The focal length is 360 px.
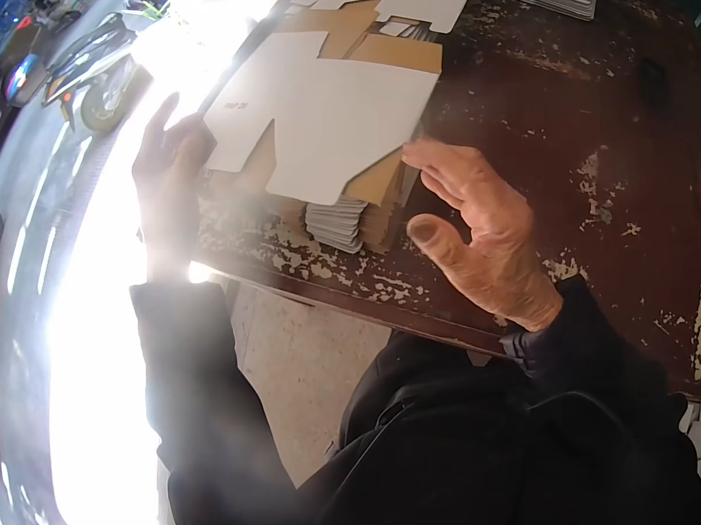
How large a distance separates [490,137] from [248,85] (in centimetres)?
29.3

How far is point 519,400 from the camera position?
347 millimetres

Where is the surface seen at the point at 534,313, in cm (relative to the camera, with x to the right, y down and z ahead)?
(12.8, 3.5, 22.5)

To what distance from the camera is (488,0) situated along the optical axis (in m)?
0.48

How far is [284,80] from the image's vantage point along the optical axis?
29.0cm

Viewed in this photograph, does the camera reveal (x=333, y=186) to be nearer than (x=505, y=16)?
Yes

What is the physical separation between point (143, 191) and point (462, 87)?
0.41 metres

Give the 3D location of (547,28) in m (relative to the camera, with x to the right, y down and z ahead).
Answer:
(0.314, -0.412, 0.445)

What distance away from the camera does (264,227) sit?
17.26 inches

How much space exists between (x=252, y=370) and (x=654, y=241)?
45.21 inches

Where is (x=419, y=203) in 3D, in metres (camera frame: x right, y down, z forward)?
(0.076, -0.066, 0.392)

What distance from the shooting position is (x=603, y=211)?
357mm

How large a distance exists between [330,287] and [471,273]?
8.33 inches

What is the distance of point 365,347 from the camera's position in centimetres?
108.1

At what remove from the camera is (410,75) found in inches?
10.32

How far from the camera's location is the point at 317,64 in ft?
0.94

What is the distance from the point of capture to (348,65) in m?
0.28

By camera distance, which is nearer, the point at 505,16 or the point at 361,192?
the point at 361,192

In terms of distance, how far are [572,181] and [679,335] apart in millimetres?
245

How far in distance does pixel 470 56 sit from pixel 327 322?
889 millimetres
